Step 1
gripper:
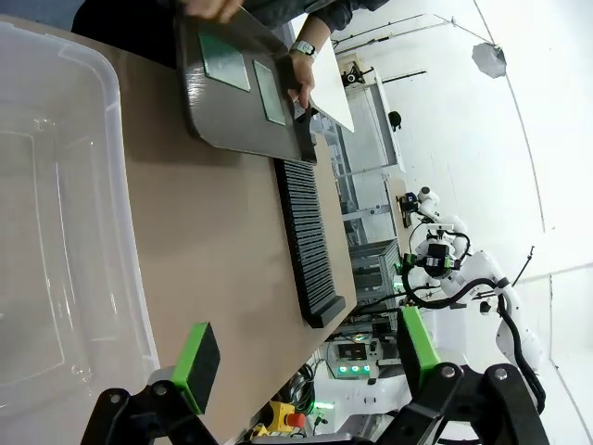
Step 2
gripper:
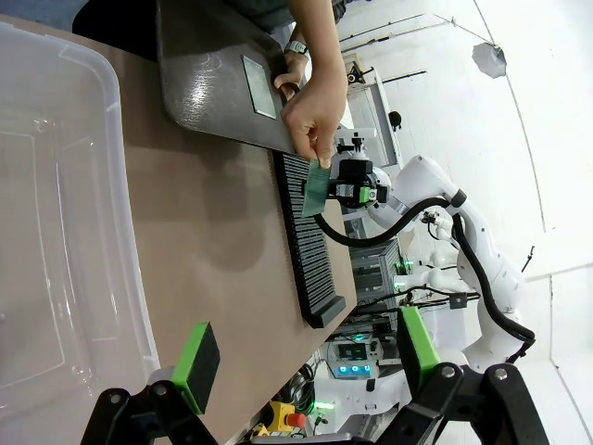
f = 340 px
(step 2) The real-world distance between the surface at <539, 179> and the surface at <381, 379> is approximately 3.48 m.
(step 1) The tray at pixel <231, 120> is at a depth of 0.50 m.
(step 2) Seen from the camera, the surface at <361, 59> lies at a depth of 3.75 m.
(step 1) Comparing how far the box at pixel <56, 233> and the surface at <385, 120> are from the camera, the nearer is the box at pixel <56, 233>.
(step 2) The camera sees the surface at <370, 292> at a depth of 2.68 m.
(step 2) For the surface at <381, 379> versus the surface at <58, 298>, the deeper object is the surface at <381, 379>.
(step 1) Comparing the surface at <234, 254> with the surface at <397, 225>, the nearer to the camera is the surface at <234, 254>.
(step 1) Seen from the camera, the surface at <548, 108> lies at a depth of 2.93 m.
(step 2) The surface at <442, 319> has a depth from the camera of 2.34 m.
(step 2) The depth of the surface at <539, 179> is 3.11 m.
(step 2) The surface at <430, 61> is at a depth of 3.42 m.
